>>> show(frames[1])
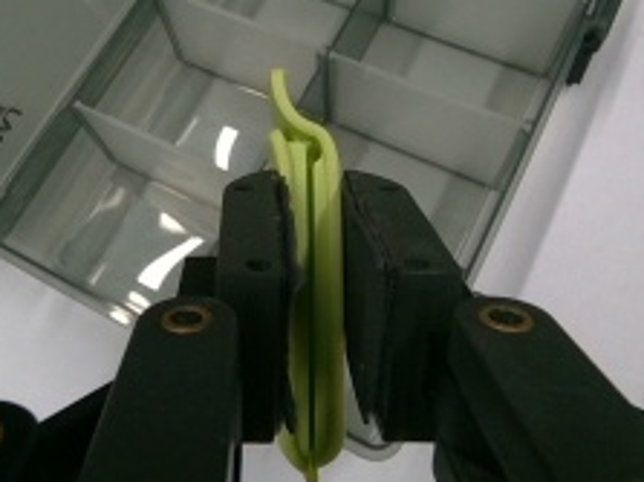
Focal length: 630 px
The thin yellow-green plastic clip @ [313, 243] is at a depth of 9.2 cm.
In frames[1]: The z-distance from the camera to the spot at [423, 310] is 7.9 cm.
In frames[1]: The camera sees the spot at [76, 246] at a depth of 21.4 cm.
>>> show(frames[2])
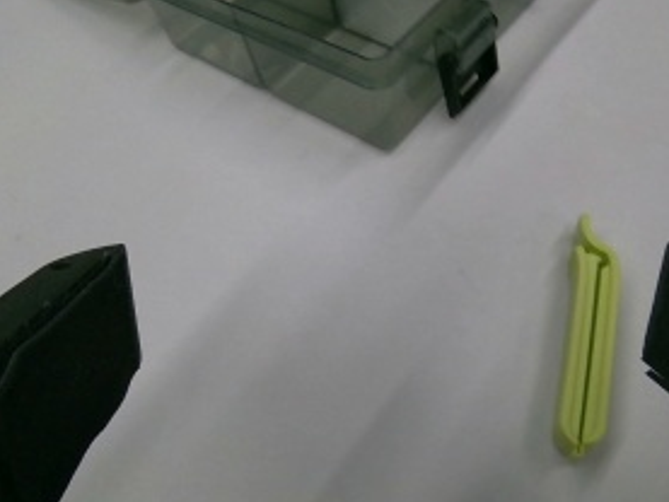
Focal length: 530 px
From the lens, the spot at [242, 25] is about 18.0 cm away.
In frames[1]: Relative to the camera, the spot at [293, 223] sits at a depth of 8.8 cm.
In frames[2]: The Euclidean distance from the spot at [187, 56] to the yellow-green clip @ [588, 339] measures 20.0 cm.
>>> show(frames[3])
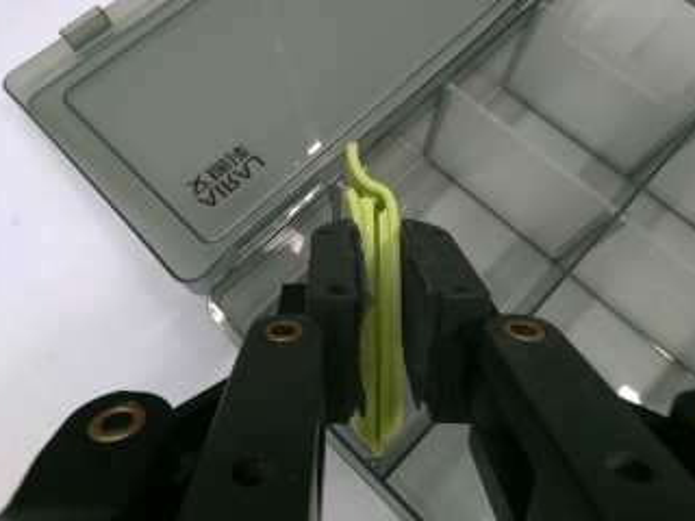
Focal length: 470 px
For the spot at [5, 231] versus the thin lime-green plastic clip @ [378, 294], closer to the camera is the thin lime-green plastic clip @ [378, 294].
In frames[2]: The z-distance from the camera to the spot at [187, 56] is 23.7 cm.
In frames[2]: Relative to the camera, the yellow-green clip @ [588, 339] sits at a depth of 13.3 cm.
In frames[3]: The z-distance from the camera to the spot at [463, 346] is 7.9 cm.
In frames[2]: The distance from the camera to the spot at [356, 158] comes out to 18.7 cm.
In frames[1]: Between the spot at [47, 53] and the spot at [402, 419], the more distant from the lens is the spot at [47, 53].
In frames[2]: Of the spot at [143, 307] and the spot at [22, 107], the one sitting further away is the spot at [22, 107].
